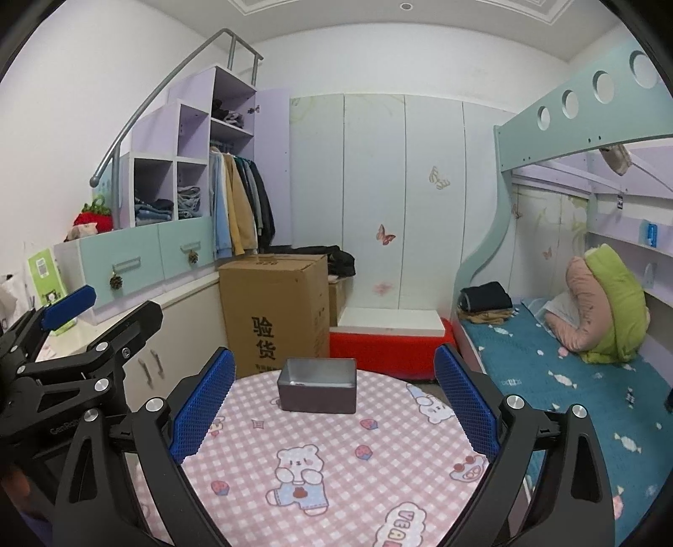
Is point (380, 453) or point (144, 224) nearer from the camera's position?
point (380, 453)

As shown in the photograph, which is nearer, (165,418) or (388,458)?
(165,418)

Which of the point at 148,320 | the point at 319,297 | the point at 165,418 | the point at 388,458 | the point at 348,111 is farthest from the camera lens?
the point at 348,111

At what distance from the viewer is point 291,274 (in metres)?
1.030

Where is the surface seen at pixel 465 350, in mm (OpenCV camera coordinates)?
(739, 393, 1277)

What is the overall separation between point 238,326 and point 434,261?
1.248 m

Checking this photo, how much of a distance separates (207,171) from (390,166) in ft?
3.584

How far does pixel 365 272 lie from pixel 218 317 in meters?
0.989

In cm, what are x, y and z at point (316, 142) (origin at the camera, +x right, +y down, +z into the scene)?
(-10.7, -91.4, 156.4)

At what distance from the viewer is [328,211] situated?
5.496ft

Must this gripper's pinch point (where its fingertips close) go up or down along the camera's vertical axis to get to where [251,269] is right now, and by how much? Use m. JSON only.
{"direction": "up", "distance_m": 0.083}

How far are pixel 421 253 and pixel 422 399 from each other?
4.232 feet

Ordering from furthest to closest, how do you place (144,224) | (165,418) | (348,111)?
(348,111)
(144,224)
(165,418)

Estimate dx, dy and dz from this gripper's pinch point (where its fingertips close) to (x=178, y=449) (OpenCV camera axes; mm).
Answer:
(-48, 16, -72)

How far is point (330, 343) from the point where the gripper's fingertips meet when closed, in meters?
1.412

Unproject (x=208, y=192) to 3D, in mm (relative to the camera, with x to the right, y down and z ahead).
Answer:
(-631, -446, 1174)

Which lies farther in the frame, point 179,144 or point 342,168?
point 342,168

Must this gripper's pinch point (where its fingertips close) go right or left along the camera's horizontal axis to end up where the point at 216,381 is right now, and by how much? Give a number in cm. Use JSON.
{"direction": "left", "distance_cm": 4.8}

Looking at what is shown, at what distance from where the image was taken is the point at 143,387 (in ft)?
2.240

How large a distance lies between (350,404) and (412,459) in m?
0.155

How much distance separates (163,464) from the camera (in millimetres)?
44

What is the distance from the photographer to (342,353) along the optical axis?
1.507 meters

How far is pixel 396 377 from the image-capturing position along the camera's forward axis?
4.880 ft

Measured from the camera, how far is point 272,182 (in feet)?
5.284

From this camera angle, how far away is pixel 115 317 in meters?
0.675

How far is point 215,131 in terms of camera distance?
126.3 centimetres

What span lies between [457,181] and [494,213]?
321 mm
